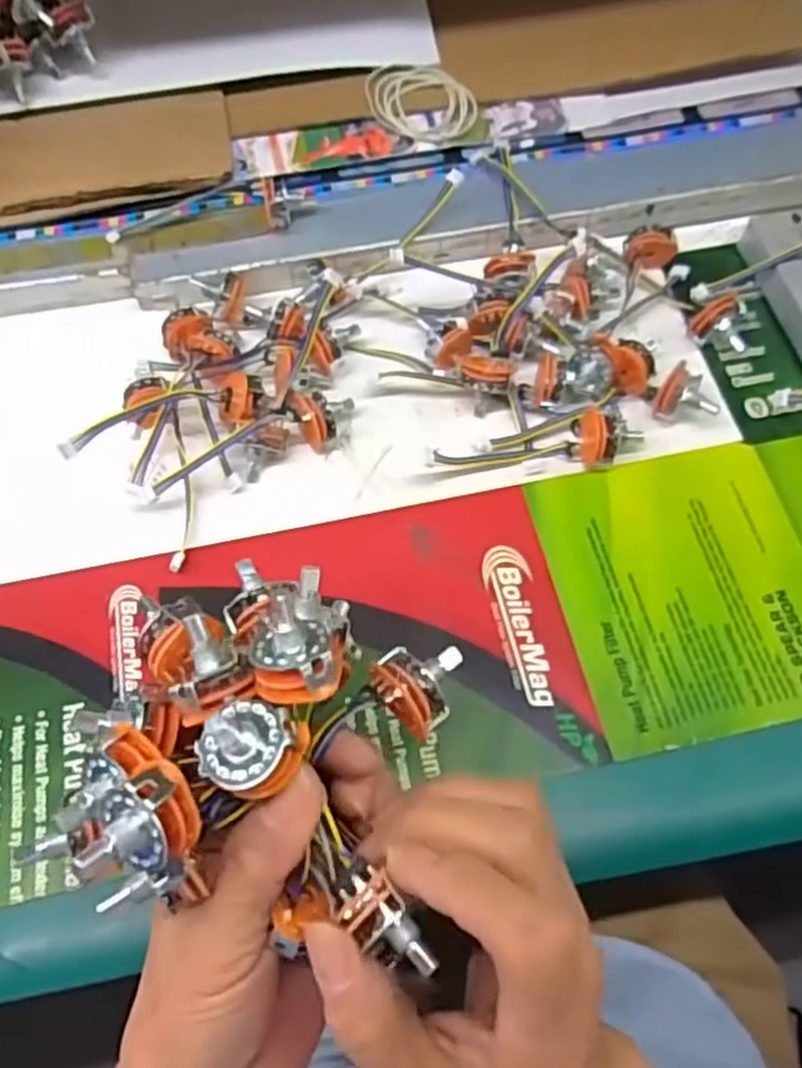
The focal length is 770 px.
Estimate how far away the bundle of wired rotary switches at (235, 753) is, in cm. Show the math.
Opposite edges: (17, 857), (433, 950)
True size ≈ 12.1 cm
Size in the image = √((433 - 17)² + (950 - 857)²) = 426 px
Distance from the camera = focal length × true size / size in the image = 770 × 12.1 / 426 = 21.9 cm
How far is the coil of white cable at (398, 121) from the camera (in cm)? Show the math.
Opposite edges: (368, 105), (478, 106)
True size ≈ 6.5 cm
Size in the image = √((478 - 368)² + (106 - 105)²) = 110 px
Distance from the camera = focal length × true size / size in the image = 770 × 6.5 / 110 = 45.5 cm
